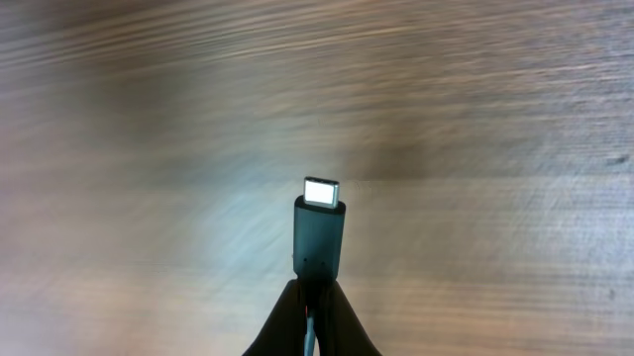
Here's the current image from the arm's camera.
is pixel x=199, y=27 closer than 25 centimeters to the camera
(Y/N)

Y

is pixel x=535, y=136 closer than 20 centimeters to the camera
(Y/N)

Y

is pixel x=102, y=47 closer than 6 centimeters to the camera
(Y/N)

N

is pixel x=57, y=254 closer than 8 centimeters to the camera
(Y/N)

N

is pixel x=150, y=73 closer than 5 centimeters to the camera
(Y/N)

N

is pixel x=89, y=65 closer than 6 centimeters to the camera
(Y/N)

N

